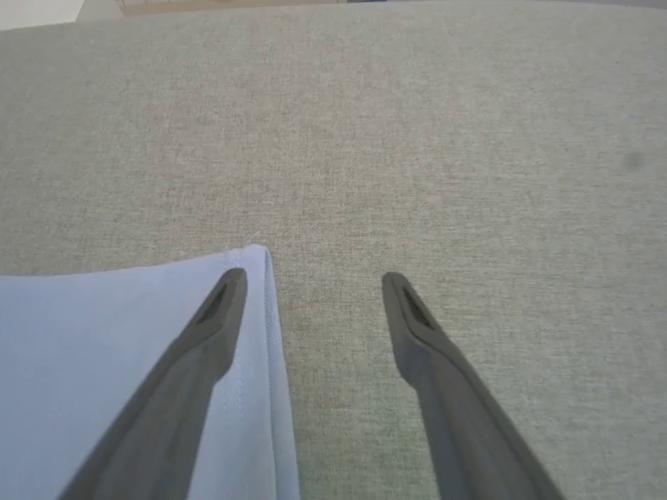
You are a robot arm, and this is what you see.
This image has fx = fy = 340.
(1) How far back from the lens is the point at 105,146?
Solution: 17.5 centimetres.
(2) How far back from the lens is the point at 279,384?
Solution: 13.5 centimetres.
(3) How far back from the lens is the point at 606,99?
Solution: 19.9 centimetres.
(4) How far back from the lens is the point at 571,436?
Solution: 13.6 centimetres.
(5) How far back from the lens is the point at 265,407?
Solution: 13.2 centimetres.
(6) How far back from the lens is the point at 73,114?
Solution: 18.4 centimetres.
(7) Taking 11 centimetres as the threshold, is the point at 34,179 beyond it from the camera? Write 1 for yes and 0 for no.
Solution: 1
